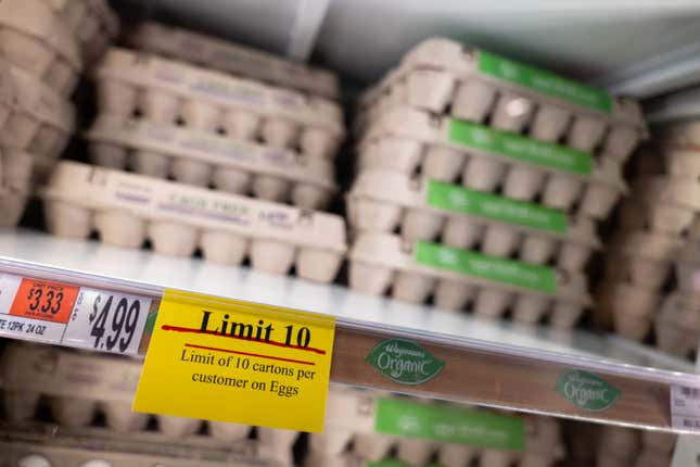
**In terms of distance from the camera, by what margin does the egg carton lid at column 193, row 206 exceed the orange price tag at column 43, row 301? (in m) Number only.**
0.24

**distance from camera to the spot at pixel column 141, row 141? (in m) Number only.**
0.64

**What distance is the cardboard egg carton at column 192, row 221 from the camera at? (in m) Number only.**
0.60

